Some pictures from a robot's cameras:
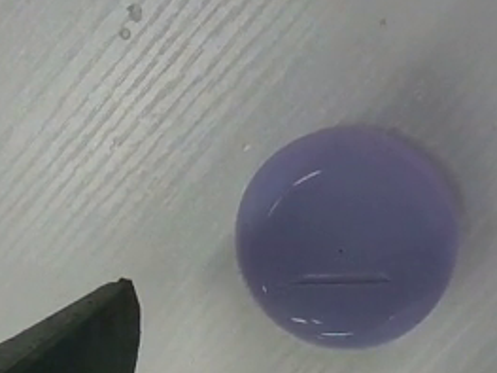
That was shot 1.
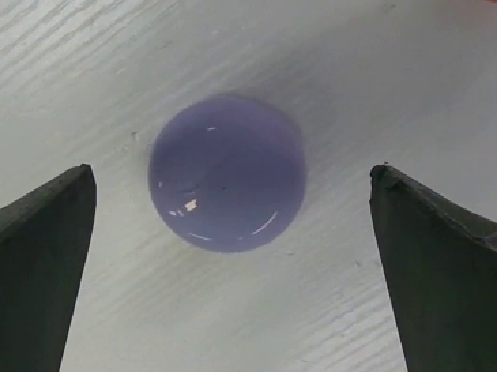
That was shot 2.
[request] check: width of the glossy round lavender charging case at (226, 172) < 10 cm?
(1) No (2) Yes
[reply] (2) Yes
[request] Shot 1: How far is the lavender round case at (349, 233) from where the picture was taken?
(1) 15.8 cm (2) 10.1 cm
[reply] (1) 15.8 cm
